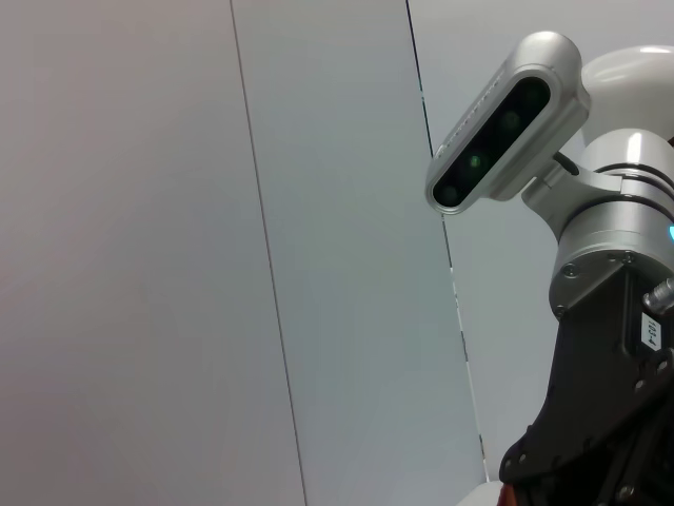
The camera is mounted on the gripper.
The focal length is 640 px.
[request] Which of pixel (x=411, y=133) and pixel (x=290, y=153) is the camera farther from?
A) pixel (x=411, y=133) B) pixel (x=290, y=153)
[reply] A
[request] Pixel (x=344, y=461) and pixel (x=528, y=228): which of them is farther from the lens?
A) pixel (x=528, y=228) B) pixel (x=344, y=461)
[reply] A
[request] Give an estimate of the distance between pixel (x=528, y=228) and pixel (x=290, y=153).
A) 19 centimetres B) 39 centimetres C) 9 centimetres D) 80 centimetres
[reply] B
